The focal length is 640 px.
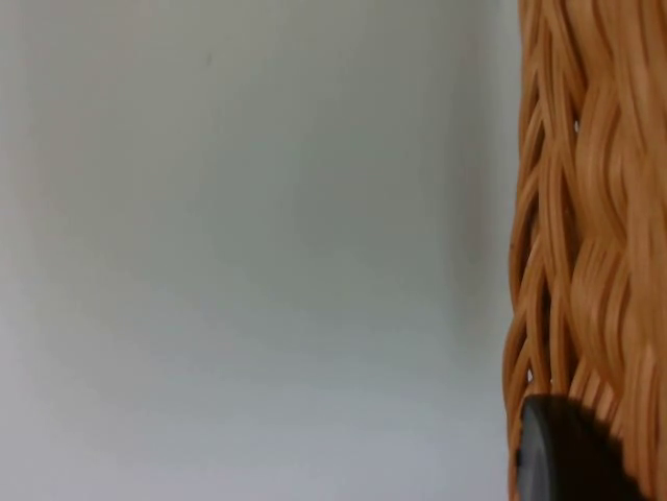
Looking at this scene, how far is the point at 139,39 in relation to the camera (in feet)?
0.92

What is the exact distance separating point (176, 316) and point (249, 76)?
11.6cm

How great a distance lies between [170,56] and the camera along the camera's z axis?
11.22 inches

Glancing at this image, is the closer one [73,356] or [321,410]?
[73,356]

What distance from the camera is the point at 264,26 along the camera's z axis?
0.30m

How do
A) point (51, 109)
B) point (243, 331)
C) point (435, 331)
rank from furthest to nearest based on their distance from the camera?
point (435, 331) > point (243, 331) > point (51, 109)

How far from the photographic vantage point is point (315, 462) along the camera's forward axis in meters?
0.32

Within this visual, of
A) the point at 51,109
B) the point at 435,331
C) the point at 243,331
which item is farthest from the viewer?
the point at 435,331

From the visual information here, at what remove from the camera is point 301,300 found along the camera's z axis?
0.31 meters

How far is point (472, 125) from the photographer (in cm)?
33.7

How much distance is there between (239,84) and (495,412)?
0.722 feet

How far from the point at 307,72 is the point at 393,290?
0.380ft

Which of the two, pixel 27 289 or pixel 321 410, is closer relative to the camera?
pixel 27 289

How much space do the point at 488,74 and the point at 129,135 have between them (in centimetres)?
18.4

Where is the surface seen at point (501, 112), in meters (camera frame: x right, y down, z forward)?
(0.088, -0.080, 0.343)

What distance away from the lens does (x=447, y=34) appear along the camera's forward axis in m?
0.33

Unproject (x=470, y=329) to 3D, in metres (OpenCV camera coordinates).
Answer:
(0.072, 0.036, 0.346)

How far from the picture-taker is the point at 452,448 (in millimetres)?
348

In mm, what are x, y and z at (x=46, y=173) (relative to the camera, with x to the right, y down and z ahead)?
(-123, -37, 272)

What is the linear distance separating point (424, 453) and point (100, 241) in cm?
19.6

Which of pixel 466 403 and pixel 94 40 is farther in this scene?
pixel 466 403

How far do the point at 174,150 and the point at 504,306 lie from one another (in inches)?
7.57

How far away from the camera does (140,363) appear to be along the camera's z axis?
290mm
